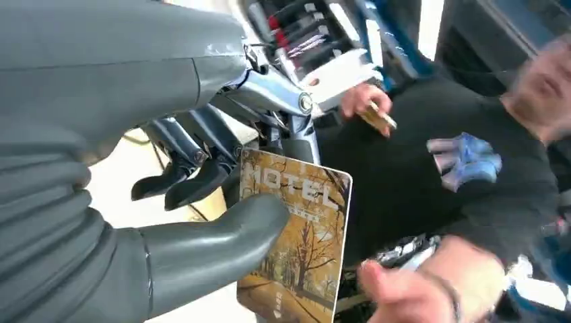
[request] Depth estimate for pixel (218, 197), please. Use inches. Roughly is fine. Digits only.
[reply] 28
